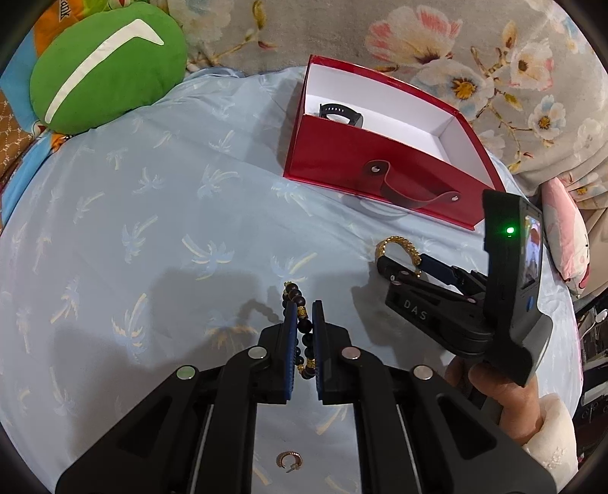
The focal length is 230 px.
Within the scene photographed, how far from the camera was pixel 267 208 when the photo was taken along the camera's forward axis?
0.24 metres

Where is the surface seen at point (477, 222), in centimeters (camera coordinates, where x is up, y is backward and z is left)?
(4.0, -31.2, -29.0)

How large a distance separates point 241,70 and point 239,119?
0.22 metres

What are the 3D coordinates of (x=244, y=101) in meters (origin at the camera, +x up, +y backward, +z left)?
(0.243, -0.329, 0.100)

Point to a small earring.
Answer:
[288, 460]

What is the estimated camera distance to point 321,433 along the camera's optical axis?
139 millimetres

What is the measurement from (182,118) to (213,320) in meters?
0.32

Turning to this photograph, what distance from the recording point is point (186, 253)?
0.632ft

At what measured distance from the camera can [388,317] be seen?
0.678ft

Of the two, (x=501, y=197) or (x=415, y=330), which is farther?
(x=415, y=330)

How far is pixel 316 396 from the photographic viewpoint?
0.511ft

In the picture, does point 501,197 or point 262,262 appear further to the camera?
point 262,262

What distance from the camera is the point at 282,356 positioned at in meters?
0.07

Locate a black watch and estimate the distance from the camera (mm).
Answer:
(340, 111), 341 mm

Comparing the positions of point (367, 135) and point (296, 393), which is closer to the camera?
point (296, 393)

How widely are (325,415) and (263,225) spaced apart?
181mm

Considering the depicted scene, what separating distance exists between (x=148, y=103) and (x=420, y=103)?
0.55 meters

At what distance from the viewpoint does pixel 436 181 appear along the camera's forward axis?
25.1 cm

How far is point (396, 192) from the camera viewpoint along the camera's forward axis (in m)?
0.23
